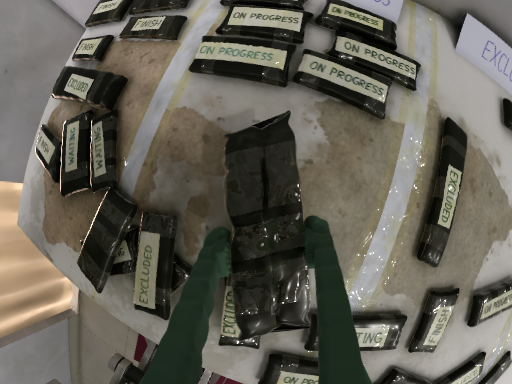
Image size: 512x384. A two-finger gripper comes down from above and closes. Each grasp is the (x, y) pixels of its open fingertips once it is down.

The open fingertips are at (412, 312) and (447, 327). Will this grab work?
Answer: Yes

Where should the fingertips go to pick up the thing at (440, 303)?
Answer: [[409, 314], [453, 317]]

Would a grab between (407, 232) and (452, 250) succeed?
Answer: No

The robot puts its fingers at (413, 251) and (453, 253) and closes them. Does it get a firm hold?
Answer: No

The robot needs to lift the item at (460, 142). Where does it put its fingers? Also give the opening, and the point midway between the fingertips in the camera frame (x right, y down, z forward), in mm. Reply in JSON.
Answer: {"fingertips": [[416, 193], [465, 204]], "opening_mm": 80, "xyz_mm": [210, 8, 204]}

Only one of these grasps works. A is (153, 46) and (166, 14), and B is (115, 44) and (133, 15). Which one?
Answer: A

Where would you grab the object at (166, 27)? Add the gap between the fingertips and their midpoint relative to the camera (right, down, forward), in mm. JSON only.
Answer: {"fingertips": [[142, 45], [162, 14]], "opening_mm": 62, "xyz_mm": [-152, -240, 263]}

